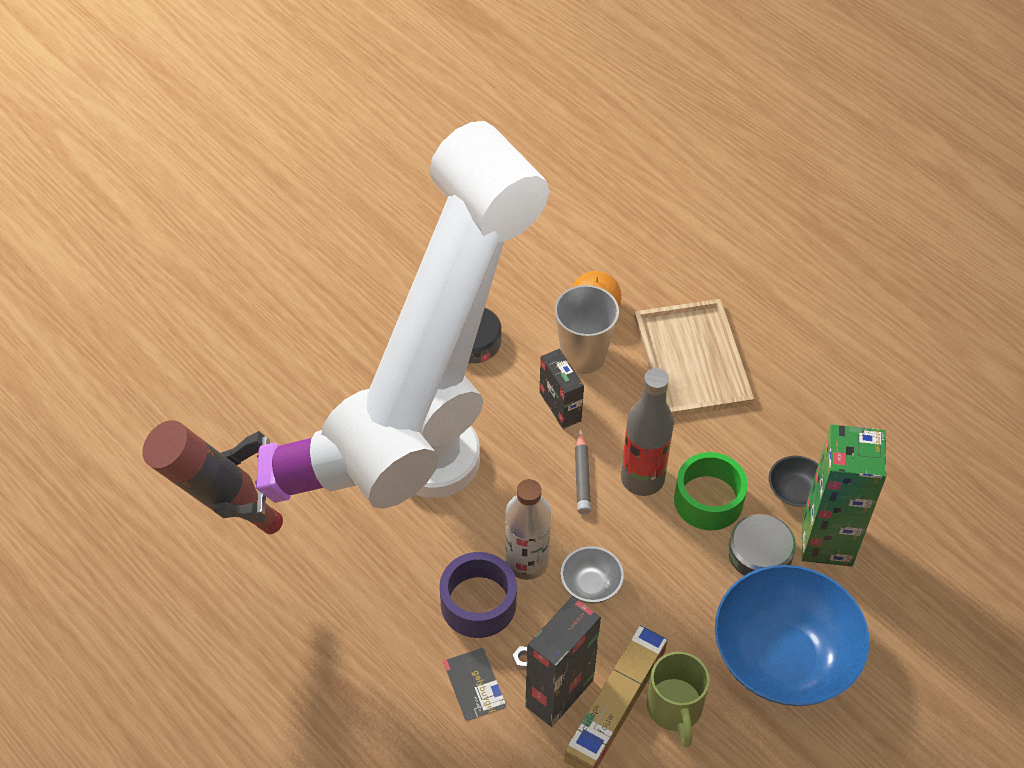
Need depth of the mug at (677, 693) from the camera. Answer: 6.5 feet
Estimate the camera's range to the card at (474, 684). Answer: 6.5 feet
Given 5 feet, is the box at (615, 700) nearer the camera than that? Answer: No
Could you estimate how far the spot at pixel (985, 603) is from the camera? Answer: 6.8 feet
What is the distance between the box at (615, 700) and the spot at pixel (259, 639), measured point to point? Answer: 1.5 feet
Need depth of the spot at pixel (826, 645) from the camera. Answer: 6.6 feet
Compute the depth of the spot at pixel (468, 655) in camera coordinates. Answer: 6.6 feet
